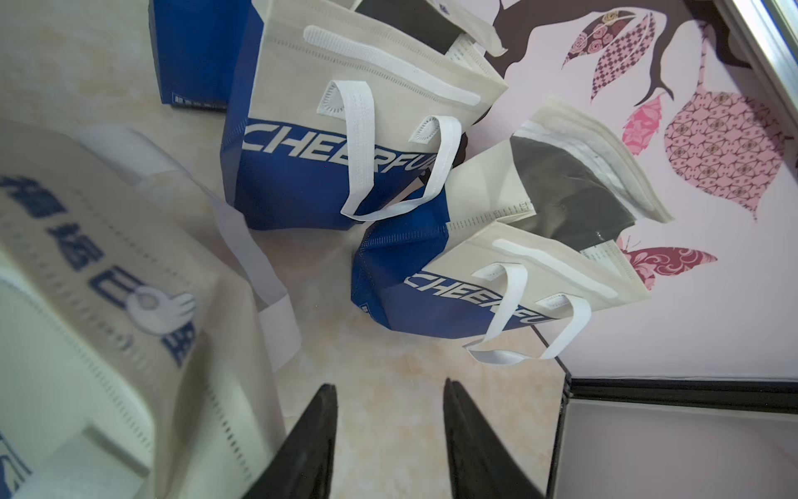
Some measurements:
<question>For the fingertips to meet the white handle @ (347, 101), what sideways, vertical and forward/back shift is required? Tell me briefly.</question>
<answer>The move is 1.1 inches left, 3.2 inches up and 5.5 inches forward.</answer>
